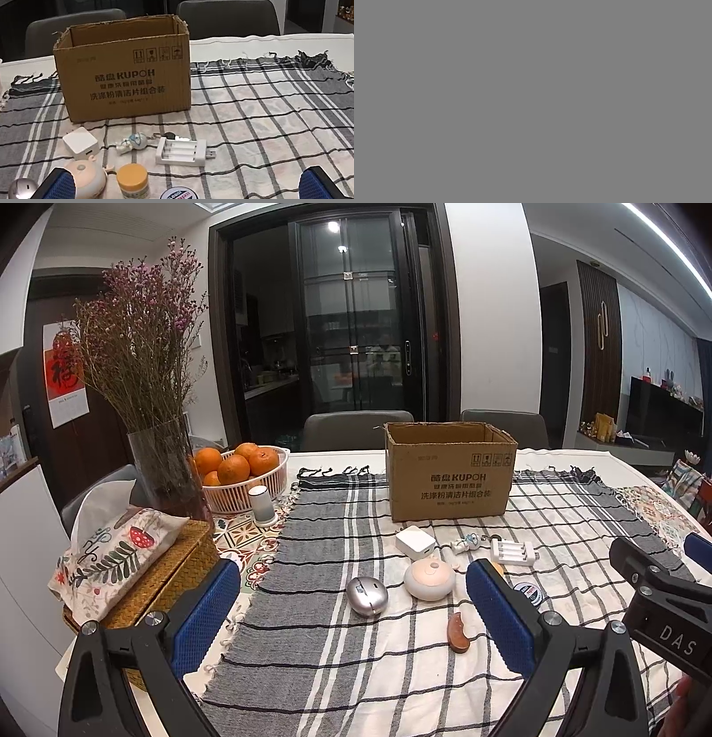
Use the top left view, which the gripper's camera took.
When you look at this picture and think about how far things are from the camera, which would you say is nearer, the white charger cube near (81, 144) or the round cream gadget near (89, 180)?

round cream gadget

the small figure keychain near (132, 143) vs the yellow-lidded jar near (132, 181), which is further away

small figure keychain

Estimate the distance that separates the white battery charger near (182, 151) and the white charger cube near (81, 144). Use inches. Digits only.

6.4

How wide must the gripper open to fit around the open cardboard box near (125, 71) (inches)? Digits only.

9.0

